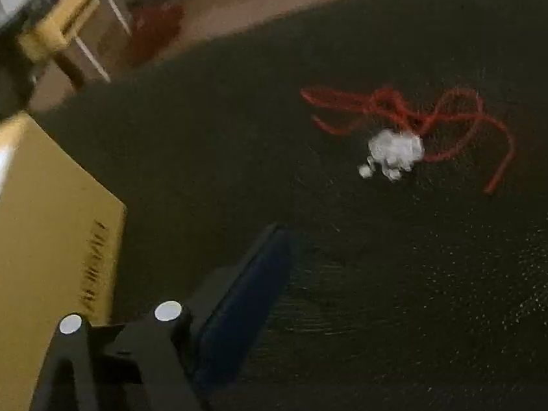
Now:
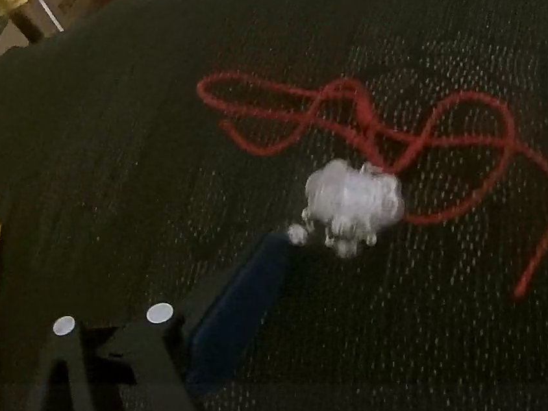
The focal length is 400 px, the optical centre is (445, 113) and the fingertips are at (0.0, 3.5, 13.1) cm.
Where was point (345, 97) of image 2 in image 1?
[388, 97]
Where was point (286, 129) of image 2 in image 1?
[353, 115]
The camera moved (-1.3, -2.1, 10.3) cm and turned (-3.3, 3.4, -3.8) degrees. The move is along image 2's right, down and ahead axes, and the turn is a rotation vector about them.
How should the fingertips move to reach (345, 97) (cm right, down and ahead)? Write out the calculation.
Same point in image 1: (388, 97)
Lens distortion: small
Corrected for the turn = (388, 97) rotated by (3.3, -3.4, 3.8) degrees = (365, 69)
Parallax in y = 69 - 97 = -28 px
Pixels from centre = 69 - 113 = -44 px
Depth = (focal length * move down - pixels from centre * move ahead) / parallax = (400 * (-2.1) - (-44) * 10.3) / (-28) = (-840 - (-453.2)) / (-28) = -386.8 / (-28) = 13.8 cm
Right of the camera = (x - centre x) * depth / focal length = (345 - 445) * 13.8 / 400 = -3.5 cm
Down from the camera = (y - centre y) * depth / focal length = (97 - 113) * 13.8 / 400 = -0.6 cm
Offset = (right, down, depth) - fingertips = (-3.5, -0.6, 13.8) - (0.0, 3.5, 13.1) = (-3.5, -4.1, 0.7) cm
Is that point where the fingertips would close? no
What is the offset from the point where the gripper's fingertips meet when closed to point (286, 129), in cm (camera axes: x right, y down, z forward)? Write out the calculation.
Same point in image 1: (353, 115)
Lens distortion: too large to triangulate
Depth ~ 14.0 cm
Right of the camera ~ -5.9 cm
Down from the camera ~ 0.6 cm
Offset = (right, down, depth) - fingertips = (-5.9, 0.6, 14.0) - (0.0, 3.5, 13.1) = (-5.9, -2.9, 0.9) cm
Is that point where the fingertips would close? no
